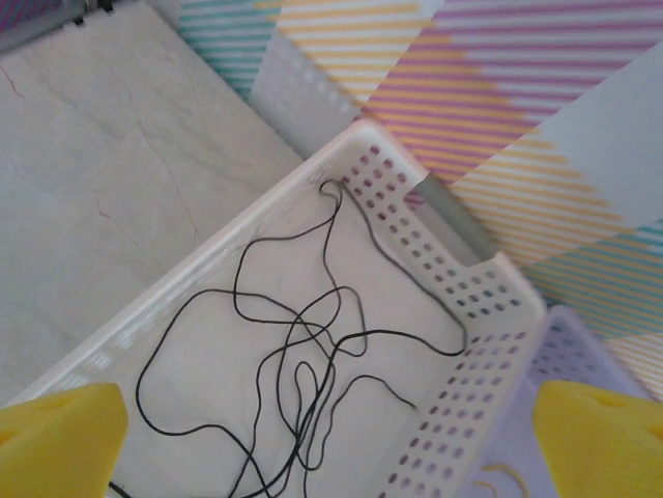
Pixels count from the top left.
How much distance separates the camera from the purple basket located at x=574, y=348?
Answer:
32.4 cm from the camera.
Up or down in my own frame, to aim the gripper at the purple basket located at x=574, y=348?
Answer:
It's down in the gripper's frame.
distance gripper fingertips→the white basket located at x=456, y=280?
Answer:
Close to 27.3 cm.
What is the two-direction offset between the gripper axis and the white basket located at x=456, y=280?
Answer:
Go 11.0 cm to the right and 10.1 cm down.
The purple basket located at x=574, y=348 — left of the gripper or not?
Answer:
no
